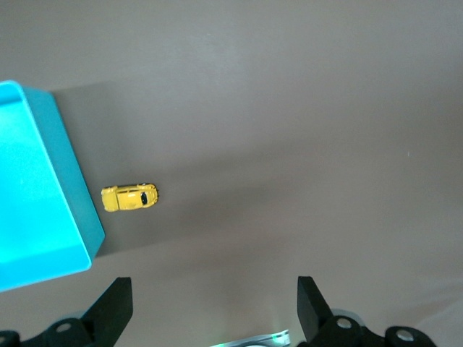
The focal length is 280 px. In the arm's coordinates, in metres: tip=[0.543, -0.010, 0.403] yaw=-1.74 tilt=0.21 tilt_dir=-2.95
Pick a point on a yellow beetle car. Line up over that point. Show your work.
Yellow beetle car: at (142, 195)
Spot straight below the gripper: (212, 152)
Error right in the picture ≈ -0.133 m
Error up in the picture ≈ -0.067 m
Picture right, in the arm's axes = (cos(yaw), sin(yaw)) = (cos(-1.74), sin(-1.74)) = (-0.168, -0.986)
Picture up, in the arm's axes = (-sin(yaw), cos(yaw)) = (0.986, -0.168)
Move = error right * picture right + error up * picture up = -0.133 * (-0.168, -0.986) + (-0.067) * (0.986, -0.168) = (-0.044, 0.142) m
New position = tip + move = (0.543, -0.010) + (-0.044, 0.142) = (0.499, 0.132) m
Length of the move = sqrt((-0.044)^2 + 0.142^2) = 0.149 m
Already lined up (within 0.02 m)? 0.149 >= 0.02, so no
